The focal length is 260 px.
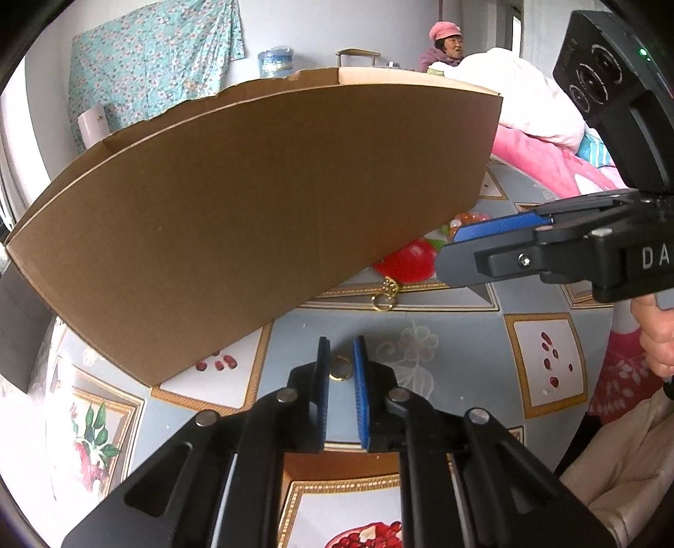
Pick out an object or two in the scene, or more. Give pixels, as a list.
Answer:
- gold ring (341, 369)

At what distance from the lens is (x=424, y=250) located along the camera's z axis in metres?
0.176

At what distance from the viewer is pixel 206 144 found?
0.061 metres

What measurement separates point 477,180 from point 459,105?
0.086m

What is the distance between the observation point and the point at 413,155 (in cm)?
11.8

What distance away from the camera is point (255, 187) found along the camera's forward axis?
8.3 cm

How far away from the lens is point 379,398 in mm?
79

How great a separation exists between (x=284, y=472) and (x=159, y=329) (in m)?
0.083

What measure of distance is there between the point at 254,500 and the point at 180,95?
2054 millimetres

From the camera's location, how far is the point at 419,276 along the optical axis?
6.29 inches

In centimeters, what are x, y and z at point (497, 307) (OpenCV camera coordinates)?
(10.1, 1.5, 14.1)

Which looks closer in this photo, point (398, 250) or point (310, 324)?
point (310, 324)

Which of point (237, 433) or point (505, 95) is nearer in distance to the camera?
point (237, 433)

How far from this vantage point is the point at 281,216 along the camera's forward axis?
0.098 metres

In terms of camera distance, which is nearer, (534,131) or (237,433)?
(237,433)

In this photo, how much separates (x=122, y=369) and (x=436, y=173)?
20.8 cm

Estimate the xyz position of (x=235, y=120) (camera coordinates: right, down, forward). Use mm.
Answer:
(-30, -48, 62)

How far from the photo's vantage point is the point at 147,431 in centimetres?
9.6
